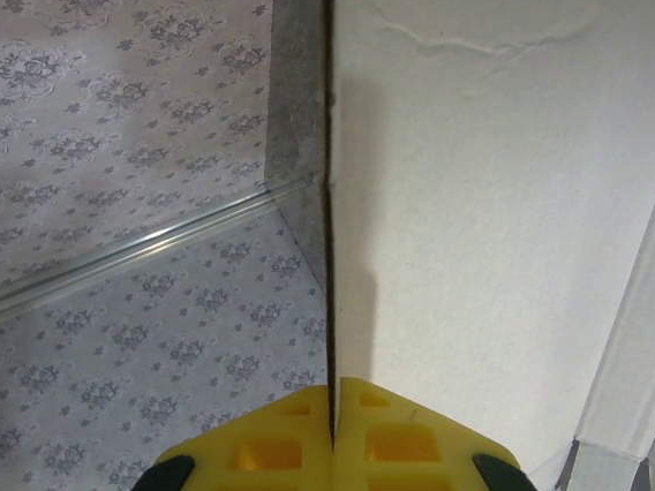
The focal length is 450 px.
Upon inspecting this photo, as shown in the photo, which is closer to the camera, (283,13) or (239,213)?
(283,13)

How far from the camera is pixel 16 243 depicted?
57.3cm

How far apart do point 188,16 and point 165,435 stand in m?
0.538

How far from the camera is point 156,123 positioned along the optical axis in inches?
19.79

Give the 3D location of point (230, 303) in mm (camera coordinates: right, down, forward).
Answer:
(-154, 92, 715)

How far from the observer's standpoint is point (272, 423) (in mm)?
74

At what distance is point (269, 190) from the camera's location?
0.754 m

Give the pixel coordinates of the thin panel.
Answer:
(499, 189)

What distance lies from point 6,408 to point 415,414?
734 millimetres

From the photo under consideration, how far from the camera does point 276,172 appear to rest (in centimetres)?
66.9

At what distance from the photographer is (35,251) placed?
1.997ft

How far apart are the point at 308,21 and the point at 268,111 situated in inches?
8.29

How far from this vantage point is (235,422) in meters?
0.074

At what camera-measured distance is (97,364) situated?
0.654 metres

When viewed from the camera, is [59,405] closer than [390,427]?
No

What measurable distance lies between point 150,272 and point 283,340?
236mm

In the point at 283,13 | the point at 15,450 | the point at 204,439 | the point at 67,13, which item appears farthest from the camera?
the point at 15,450

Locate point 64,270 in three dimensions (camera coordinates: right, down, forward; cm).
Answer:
(-39.3, 3.7, 66.8)
